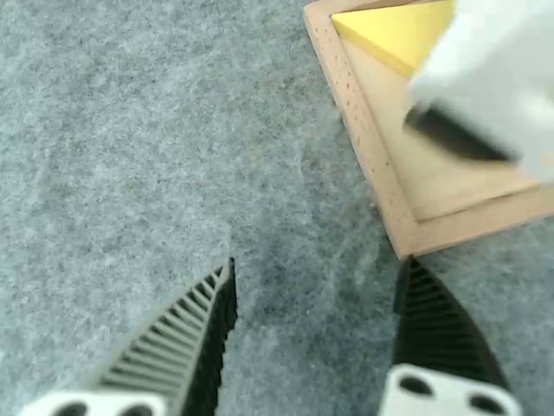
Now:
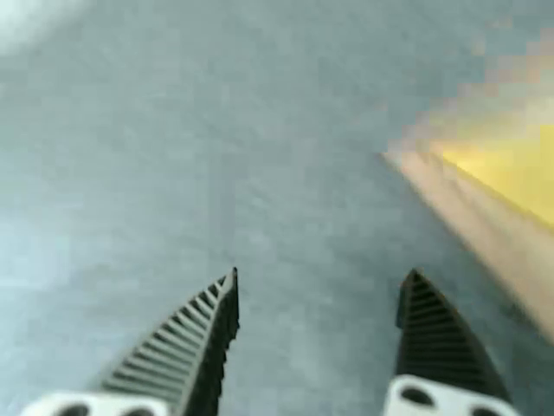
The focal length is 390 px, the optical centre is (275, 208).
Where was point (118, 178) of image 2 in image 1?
out of view
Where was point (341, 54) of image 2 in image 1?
out of view
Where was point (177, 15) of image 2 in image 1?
out of view
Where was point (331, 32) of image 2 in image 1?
out of view
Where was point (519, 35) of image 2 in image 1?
out of view
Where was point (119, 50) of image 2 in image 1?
out of view
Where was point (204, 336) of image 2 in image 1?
on the gripper
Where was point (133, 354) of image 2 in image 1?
on the gripper
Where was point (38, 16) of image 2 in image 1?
out of view
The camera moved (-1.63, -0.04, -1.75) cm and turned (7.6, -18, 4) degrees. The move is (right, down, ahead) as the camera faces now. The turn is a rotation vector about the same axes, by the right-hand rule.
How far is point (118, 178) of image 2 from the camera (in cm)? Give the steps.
Match in image 1: out of view, so can't triangulate
Depth by eye ≈ 27.4 cm
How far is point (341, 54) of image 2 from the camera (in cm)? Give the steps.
Match in image 1: out of view, so can't triangulate
Depth by eye ≈ 23.0 cm
